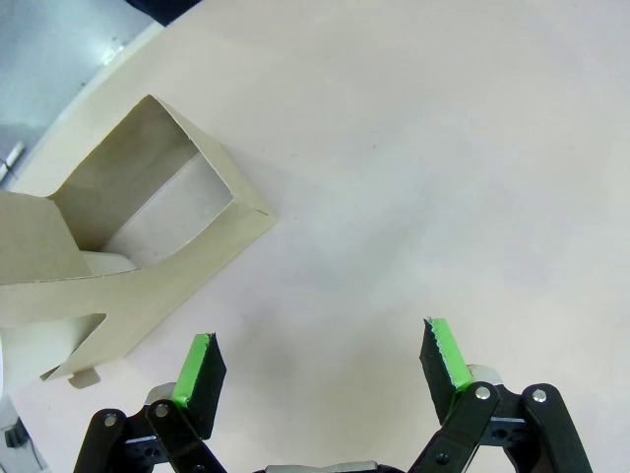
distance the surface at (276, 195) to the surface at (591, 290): 10 in
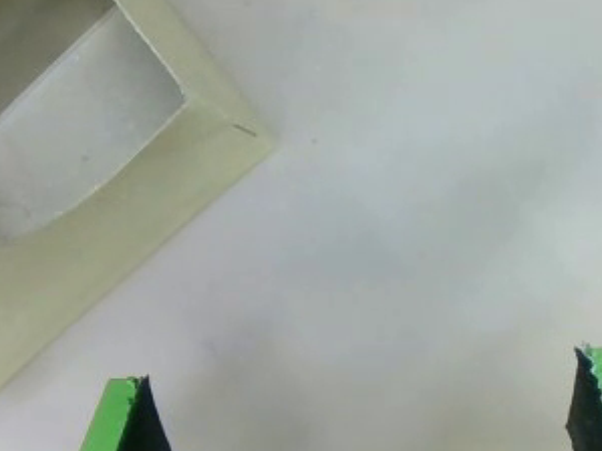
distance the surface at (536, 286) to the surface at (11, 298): 7 in
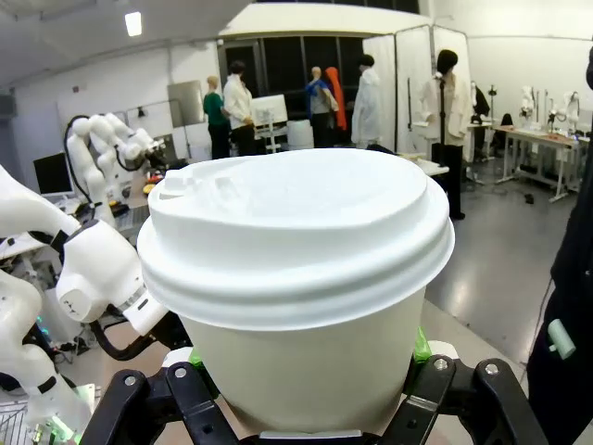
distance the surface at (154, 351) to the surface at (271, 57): 254 in
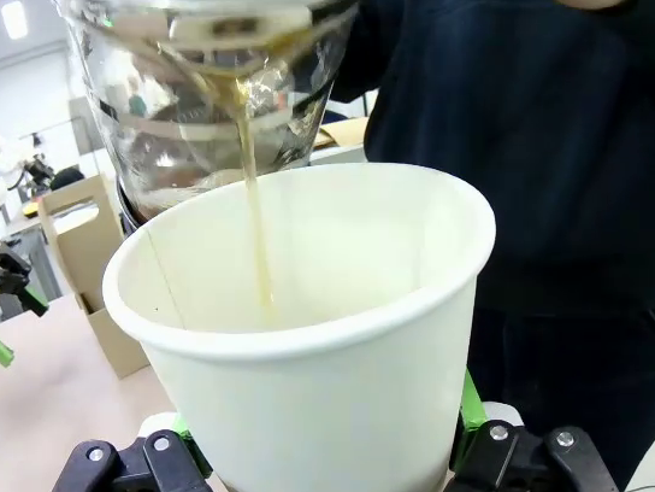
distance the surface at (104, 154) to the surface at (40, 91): 54 in
